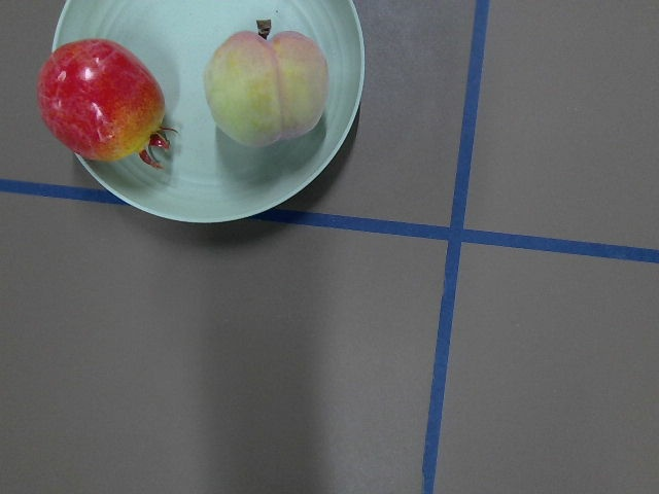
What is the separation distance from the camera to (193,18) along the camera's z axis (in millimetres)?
365

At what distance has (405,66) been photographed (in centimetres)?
36.3

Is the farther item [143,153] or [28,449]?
[28,449]

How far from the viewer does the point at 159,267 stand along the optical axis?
0.373m

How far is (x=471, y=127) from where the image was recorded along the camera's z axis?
361 millimetres

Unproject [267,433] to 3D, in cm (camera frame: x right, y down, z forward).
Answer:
(-4.9, 14.7, 37.0)

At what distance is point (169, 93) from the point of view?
1.198 feet

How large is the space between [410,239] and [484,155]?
85 mm

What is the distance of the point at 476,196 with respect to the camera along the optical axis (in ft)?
1.187

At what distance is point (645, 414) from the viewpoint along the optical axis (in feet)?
1.172

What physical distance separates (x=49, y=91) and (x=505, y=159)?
31.6 centimetres

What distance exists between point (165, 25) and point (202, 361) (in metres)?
0.263

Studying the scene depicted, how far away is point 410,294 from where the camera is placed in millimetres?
364

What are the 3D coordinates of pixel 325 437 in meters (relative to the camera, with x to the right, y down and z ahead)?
(-0.003, 0.149, 0.368)

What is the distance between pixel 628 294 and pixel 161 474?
1.269ft

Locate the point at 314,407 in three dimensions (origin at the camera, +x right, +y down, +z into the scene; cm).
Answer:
(-1.2, 12.6, 36.8)

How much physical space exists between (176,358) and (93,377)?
0.069m

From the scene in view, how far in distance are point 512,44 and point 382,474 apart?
0.344m

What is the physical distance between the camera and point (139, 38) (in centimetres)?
36.5

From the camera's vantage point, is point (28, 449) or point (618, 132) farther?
point (28, 449)
